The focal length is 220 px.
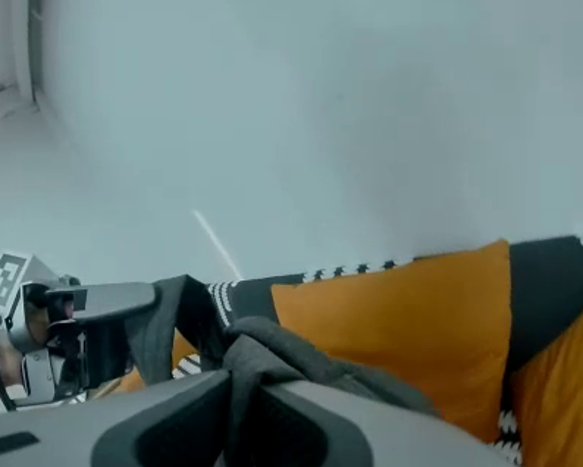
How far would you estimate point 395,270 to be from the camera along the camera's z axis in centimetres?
43.0

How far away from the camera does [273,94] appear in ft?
1.574

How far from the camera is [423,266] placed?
1.296 feet

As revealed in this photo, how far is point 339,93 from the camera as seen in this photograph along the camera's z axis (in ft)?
1.376

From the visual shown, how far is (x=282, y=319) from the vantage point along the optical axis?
1.936ft

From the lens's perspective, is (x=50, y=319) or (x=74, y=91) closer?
(x=50, y=319)

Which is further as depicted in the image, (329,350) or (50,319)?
(329,350)

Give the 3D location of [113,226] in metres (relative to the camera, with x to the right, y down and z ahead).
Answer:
(-1.269, -0.081, 1.293)

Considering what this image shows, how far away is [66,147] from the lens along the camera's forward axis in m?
1.287

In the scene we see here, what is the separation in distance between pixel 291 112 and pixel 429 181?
0.317 m

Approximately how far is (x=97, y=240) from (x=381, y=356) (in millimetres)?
1934

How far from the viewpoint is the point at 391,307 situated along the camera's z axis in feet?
1.327

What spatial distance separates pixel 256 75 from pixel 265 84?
32 mm

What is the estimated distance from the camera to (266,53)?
43.3 cm

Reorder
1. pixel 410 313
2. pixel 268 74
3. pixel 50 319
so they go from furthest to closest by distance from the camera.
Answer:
pixel 268 74 → pixel 410 313 → pixel 50 319

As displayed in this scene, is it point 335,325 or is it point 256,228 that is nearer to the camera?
point 335,325

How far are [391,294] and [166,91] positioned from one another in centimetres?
84.0

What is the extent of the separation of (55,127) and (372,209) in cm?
243.5

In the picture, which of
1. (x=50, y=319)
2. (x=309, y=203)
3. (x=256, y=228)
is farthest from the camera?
(x=256, y=228)

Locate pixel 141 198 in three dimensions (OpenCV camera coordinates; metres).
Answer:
(-0.735, -0.193, 0.953)

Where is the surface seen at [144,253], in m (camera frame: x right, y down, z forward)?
(-0.938, 0.112, 1.228)

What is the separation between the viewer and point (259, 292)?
2.695 feet

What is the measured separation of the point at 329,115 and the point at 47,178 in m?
2.050
